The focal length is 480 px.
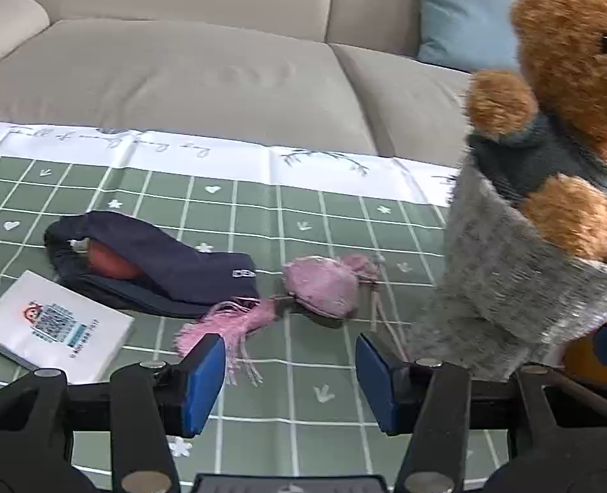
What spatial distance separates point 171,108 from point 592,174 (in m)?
0.551

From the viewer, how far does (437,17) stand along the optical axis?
1059 mm

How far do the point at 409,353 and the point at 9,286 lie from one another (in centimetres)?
31.5

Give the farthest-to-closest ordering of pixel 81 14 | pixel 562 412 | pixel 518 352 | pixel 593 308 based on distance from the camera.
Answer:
1. pixel 81 14
2. pixel 518 352
3. pixel 593 308
4. pixel 562 412

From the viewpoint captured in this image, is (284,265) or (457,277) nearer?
(457,277)

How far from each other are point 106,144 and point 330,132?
0.317 m

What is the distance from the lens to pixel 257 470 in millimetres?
262

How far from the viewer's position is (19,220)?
0.393 meters

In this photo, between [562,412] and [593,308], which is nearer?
[562,412]

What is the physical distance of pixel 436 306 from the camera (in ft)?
1.064

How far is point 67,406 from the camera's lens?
0.273 feet

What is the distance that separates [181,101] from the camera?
0.657 meters

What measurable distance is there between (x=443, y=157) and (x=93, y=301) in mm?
548

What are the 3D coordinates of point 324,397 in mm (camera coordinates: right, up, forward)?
(14, -102, 315)

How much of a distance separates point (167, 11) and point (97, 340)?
1022 mm

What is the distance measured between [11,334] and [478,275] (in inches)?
11.74

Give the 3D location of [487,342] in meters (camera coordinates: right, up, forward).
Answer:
(0.118, -0.062, 0.289)

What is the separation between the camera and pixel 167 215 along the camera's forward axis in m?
0.443

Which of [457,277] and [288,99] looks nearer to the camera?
[457,277]

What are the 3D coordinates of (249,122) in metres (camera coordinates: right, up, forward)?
(-0.074, 0.171, 0.648)

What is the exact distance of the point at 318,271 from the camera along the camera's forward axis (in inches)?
14.68

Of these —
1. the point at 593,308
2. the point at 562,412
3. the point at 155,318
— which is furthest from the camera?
the point at 155,318

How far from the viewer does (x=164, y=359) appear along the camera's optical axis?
1.028ft
